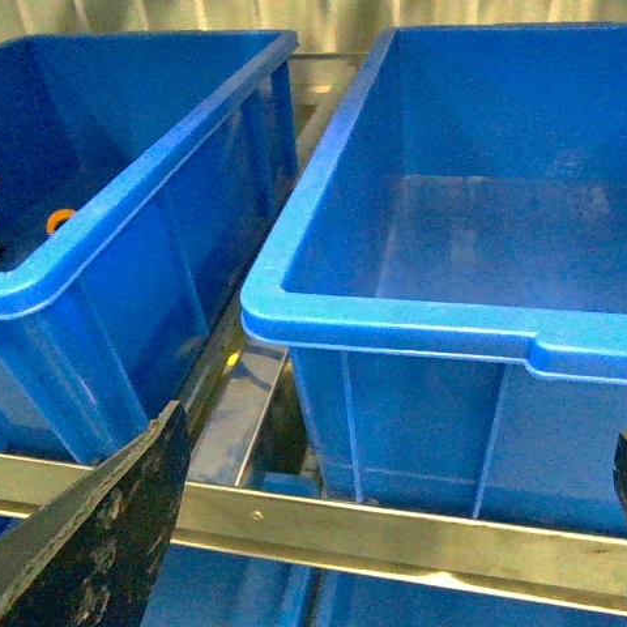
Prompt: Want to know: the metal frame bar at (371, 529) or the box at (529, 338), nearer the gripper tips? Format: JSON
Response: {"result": "box"}

